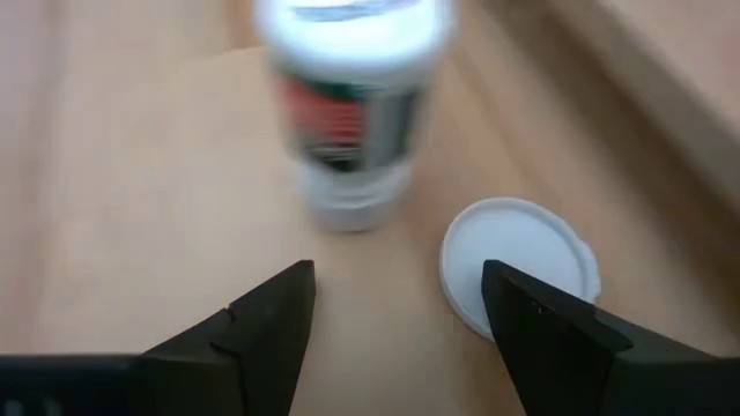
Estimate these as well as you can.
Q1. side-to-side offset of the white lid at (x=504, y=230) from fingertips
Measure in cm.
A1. Approximately 3.2 centimeters to the right.

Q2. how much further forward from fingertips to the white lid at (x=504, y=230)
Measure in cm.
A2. 1.0 centimeters.

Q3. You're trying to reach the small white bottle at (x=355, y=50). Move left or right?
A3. Left, as far as I can tell.

